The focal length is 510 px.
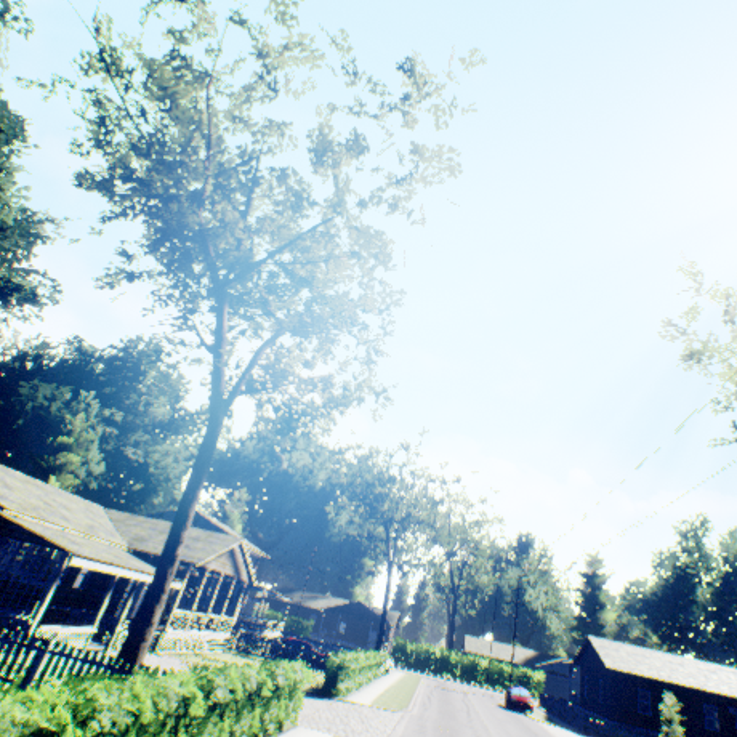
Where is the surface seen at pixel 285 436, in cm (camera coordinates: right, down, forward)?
(-345, 278, 2337)

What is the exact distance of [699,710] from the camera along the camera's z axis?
40.5m

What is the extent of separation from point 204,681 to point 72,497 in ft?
92.9

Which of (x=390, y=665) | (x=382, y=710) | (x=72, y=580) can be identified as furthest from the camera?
(x=390, y=665)

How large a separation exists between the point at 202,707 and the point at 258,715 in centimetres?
469

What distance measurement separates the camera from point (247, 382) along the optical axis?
65.7 ft

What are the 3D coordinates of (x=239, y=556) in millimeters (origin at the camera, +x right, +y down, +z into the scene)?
(-8700, 12774, 38589)

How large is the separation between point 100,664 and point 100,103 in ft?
59.9

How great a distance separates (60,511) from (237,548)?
1236cm

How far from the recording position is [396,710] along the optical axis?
28467 mm

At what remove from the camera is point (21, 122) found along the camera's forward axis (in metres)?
38.9

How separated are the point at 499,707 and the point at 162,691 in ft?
145

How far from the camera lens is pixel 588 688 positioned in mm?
47816

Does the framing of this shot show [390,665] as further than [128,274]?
Yes

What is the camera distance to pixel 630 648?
46.4 meters

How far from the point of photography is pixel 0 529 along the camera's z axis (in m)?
23.1

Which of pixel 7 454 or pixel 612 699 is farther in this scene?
pixel 7 454

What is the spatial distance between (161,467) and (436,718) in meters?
46.8

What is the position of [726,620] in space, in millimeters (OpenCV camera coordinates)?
(54064, 37332, 76330)

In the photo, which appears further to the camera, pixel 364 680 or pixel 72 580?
pixel 364 680

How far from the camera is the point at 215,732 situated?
1202 cm

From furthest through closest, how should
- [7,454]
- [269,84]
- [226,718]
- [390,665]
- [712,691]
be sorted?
[7,454]
[390,665]
[712,691]
[269,84]
[226,718]

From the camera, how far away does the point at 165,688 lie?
32.4 feet
